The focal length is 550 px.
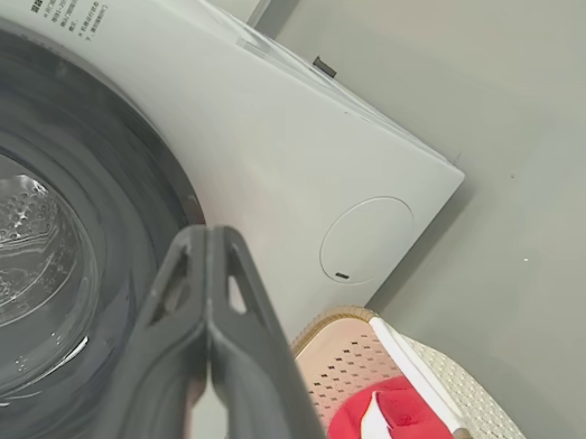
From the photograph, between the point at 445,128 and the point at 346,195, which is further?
the point at 445,128

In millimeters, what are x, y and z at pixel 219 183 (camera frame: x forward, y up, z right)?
(496, 33, -68)

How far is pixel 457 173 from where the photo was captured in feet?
1.962

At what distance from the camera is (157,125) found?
452 mm

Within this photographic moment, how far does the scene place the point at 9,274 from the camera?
0.508m

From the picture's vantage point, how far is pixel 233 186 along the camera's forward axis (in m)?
0.502

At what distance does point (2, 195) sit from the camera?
465 millimetres

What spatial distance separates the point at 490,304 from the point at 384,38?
1.604 feet

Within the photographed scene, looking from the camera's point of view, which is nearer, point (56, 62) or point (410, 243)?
point (56, 62)

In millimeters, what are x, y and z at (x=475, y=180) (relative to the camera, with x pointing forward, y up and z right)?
(640, 43, 201)

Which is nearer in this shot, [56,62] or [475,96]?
[56,62]

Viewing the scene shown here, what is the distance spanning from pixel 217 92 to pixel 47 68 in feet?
0.449

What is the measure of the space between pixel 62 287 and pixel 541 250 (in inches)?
18.02

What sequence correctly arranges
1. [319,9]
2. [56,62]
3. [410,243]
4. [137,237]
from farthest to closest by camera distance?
[319,9] > [410,243] > [137,237] > [56,62]

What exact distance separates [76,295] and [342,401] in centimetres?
28.8

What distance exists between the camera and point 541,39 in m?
0.645

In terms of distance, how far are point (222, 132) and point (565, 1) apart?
0.425 m

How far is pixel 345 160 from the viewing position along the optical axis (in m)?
0.535

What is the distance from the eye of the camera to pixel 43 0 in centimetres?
37.9

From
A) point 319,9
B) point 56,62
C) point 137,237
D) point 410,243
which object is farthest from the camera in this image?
point 319,9

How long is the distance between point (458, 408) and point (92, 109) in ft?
1.155

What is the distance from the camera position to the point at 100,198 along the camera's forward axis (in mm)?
440

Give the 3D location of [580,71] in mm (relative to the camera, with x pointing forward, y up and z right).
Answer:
(587, 149, 287)
